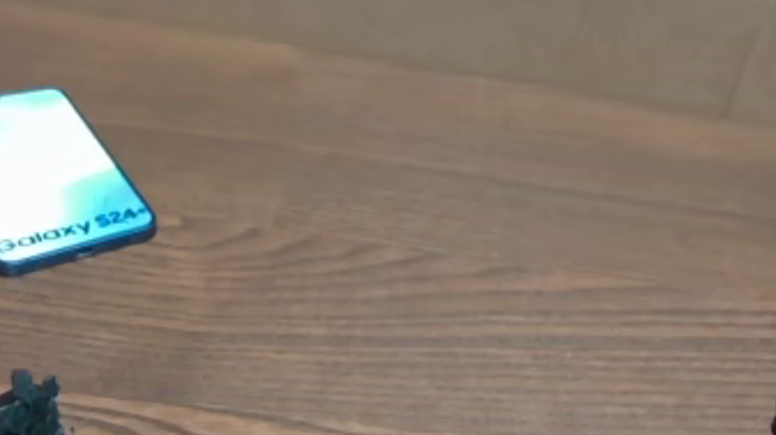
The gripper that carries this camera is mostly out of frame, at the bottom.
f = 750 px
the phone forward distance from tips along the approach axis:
250 mm
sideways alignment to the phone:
left by 181 mm
